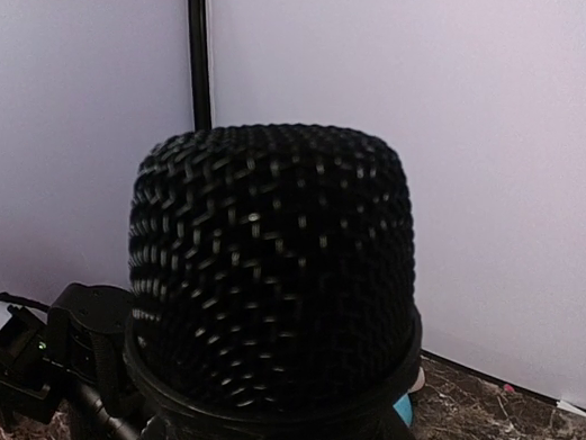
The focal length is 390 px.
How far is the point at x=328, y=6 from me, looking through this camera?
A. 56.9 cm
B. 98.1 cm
A.
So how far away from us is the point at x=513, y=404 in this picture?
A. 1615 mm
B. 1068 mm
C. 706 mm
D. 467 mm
D.
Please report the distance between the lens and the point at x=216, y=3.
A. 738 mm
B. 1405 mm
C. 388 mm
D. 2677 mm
A.
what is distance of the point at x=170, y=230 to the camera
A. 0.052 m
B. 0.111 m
A.
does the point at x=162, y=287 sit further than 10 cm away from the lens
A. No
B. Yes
A.
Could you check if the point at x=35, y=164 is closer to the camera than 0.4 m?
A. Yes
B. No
B.
